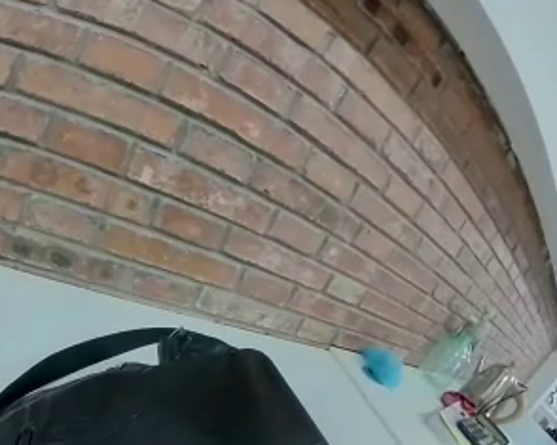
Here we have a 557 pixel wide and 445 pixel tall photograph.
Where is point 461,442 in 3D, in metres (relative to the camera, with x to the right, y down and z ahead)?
(0.430, 0.458, 0.452)

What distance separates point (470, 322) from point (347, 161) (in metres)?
0.79

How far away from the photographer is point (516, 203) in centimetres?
79.3

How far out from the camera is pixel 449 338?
868 millimetres

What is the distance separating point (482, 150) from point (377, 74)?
1.195ft

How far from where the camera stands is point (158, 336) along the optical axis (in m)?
0.37

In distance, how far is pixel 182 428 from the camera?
143mm

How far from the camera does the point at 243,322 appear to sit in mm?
543

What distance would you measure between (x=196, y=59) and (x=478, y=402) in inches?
42.59

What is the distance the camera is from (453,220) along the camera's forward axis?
2.275 feet

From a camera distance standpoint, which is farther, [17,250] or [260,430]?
[17,250]

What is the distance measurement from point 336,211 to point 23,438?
541 millimetres

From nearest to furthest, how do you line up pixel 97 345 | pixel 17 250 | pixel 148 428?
1. pixel 148 428
2. pixel 97 345
3. pixel 17 250

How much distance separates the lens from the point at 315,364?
0.55m

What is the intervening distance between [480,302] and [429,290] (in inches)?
14.00

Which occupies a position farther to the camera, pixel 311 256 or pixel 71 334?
pixel 311 256

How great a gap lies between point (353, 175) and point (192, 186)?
0.29 meters

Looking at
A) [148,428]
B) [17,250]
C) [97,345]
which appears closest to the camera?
[148,428]

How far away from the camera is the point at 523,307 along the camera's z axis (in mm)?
1126

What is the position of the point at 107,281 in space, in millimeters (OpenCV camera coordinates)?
(-279, 81, 418)

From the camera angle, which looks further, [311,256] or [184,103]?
[311,256]

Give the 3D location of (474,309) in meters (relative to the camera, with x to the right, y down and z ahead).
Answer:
(0.726, 0.274, 0.907)

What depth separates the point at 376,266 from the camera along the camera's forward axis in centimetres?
63.6
